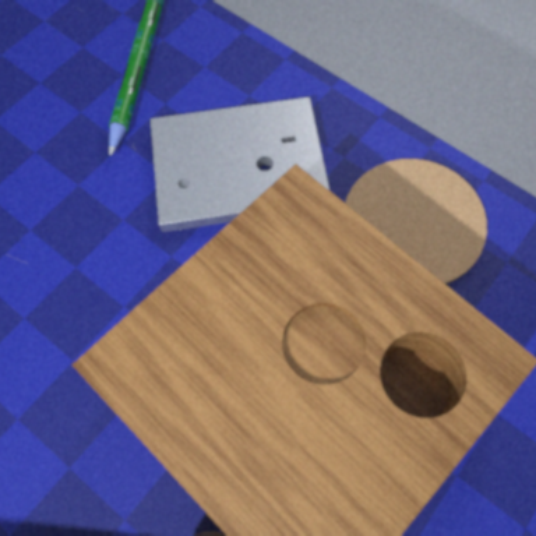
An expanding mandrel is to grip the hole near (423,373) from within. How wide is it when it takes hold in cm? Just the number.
4
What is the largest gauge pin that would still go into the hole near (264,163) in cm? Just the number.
1
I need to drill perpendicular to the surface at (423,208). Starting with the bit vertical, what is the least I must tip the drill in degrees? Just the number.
0
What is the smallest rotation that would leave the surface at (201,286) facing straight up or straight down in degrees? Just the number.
0
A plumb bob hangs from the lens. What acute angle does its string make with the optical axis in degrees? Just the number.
23
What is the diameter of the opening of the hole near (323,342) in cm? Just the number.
4
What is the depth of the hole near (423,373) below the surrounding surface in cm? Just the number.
4
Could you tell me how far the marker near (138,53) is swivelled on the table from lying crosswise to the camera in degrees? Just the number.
82
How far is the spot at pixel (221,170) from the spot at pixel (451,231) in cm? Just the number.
15
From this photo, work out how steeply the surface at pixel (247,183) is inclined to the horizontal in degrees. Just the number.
0
